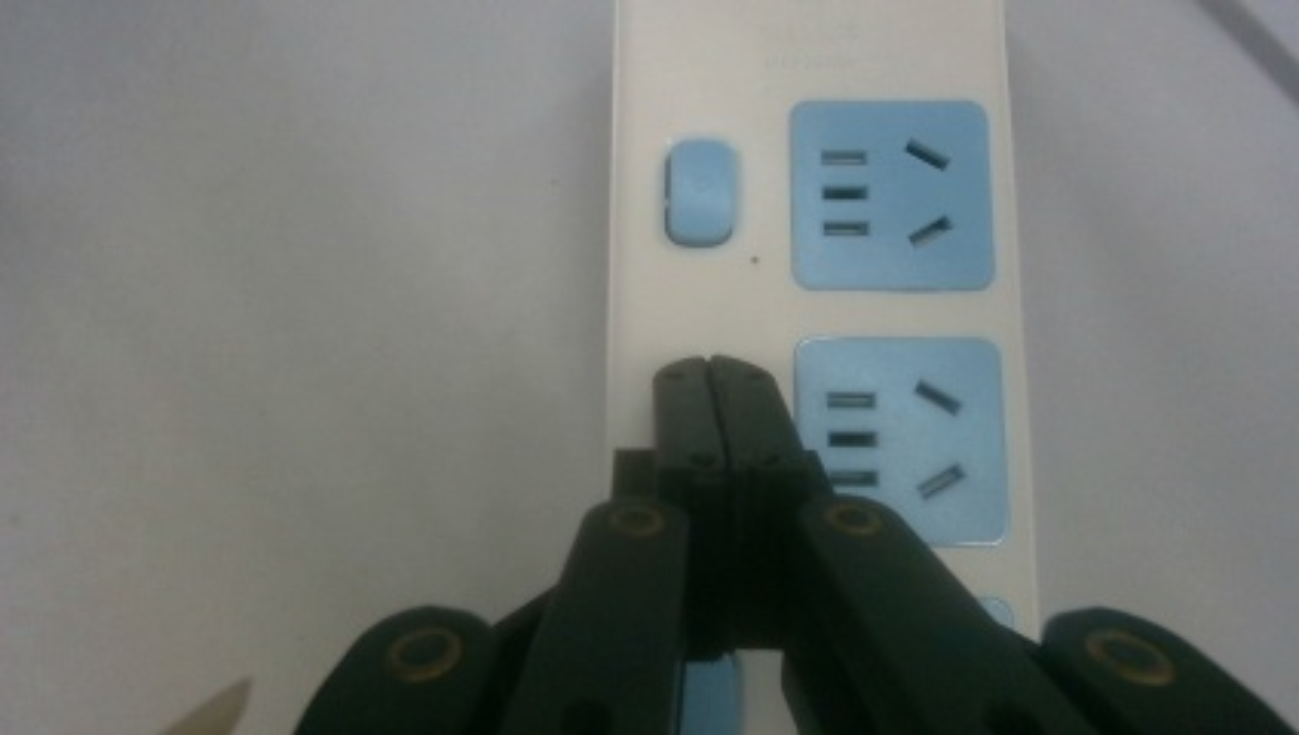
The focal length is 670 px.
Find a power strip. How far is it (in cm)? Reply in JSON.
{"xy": [813, 258], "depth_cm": 11.4}
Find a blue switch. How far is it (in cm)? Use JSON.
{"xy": [700, 160], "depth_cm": 11.5}
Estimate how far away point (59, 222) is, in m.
0.149
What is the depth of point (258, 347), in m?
0.145
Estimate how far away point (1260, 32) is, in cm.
14.7
